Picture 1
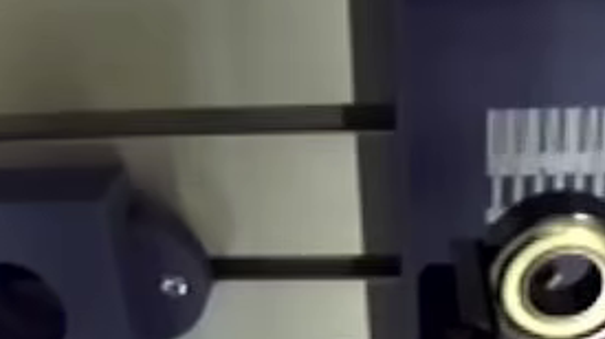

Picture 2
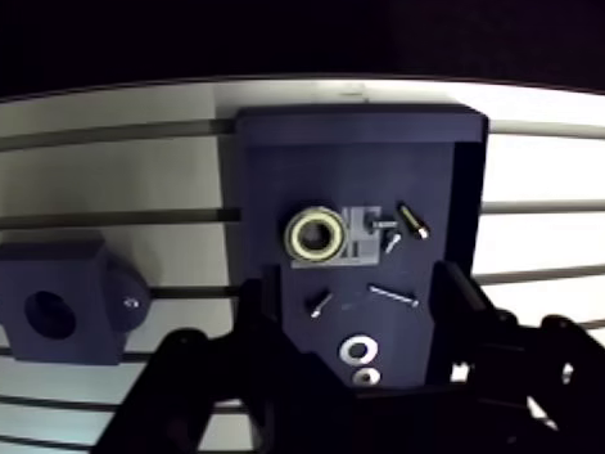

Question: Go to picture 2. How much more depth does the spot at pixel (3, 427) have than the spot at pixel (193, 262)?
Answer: Approx. 4.9 cm

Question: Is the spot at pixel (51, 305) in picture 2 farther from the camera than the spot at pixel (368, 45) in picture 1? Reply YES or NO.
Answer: YES

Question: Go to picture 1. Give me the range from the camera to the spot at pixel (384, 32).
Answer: Approx. 22.9 cm

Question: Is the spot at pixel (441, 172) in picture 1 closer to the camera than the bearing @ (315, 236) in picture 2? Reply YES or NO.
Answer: YES

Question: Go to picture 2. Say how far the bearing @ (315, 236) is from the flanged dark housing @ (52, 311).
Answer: Approx. 16.8 cm

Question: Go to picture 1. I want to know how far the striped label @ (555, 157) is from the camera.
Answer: Approx. 23.3 cm

